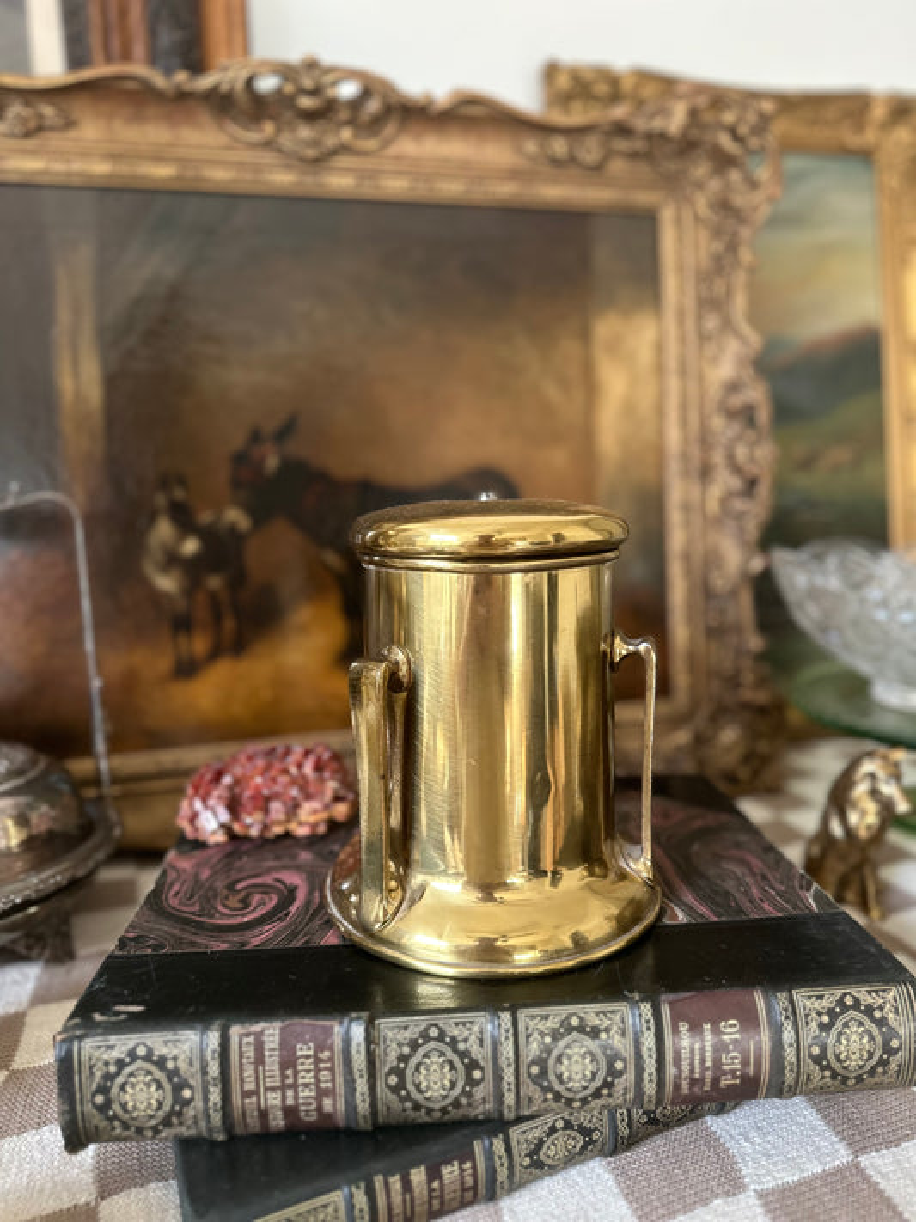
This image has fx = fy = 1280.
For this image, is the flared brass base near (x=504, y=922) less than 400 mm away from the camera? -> no
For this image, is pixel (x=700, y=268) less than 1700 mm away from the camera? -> yes
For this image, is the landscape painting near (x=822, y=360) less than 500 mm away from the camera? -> no
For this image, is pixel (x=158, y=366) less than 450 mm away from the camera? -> no
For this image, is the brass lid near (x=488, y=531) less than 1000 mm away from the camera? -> yes
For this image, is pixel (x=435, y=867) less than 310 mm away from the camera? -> no
